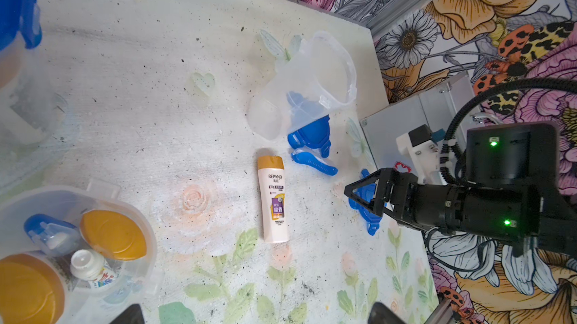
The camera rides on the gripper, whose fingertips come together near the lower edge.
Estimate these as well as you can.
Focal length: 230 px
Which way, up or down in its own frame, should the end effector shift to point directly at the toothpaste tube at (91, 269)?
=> down
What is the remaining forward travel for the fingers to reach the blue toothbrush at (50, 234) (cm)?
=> 4.5 centimeters
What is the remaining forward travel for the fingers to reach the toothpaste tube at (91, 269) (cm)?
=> 4.8 centimeters
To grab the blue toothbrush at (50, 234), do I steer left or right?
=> left
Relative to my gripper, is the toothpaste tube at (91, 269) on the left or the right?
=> left
